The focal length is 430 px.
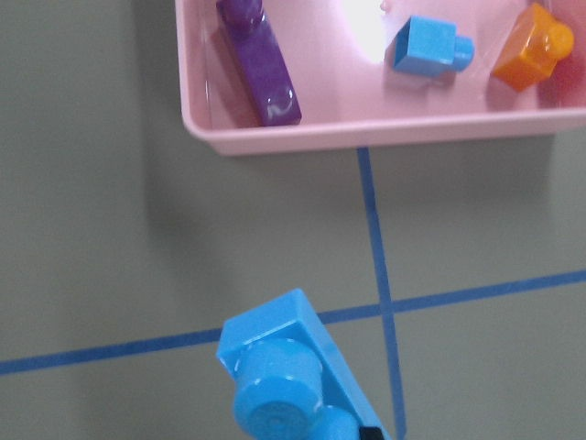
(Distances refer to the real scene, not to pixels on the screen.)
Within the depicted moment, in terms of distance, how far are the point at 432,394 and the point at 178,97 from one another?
320 millimetres

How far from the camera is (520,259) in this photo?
1.205ft

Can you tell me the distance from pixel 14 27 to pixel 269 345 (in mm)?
342

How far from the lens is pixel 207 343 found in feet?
1.100

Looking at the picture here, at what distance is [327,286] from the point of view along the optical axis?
1.141ft

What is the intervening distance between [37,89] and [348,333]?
1.025 feet

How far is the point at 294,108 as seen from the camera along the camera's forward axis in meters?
0.319

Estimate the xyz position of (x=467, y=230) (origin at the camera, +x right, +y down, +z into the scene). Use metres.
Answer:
(0.148, 0.007, 0.363)

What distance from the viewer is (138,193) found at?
335 millimetres

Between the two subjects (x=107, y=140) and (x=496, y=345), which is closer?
(x=107, y=140)

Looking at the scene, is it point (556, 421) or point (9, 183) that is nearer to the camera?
point (9, 183)

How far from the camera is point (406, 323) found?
1.161 feet

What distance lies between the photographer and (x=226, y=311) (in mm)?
338

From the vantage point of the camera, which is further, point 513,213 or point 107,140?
point 513,213

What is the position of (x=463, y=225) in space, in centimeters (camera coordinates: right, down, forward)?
(14.5, 0.3, 36.3)

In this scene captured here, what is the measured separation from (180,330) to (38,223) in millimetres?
136

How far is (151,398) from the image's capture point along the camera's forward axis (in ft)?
1.080

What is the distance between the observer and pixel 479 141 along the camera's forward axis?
1.206 ft

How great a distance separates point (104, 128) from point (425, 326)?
0.305 metres

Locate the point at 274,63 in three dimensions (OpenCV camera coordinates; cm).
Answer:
(-1.4, -11.6, 31.2)

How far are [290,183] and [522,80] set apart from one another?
0.213m
